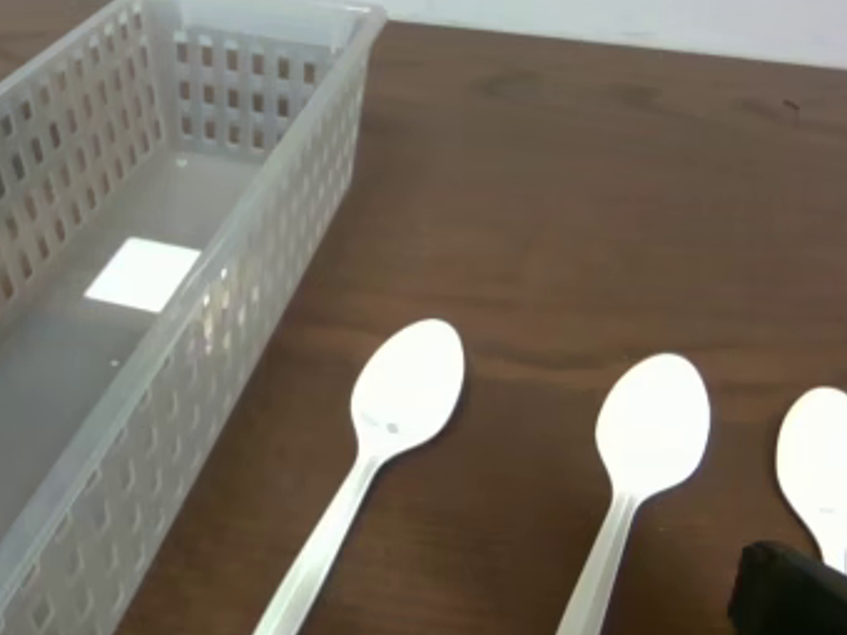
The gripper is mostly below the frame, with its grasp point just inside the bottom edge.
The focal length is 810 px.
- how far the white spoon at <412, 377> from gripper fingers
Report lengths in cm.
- My estimate: 22.5 cm.
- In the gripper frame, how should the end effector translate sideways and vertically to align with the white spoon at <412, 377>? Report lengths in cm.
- It's 2.8 cm to the right and 8.2 cm down in the gripper's frame.
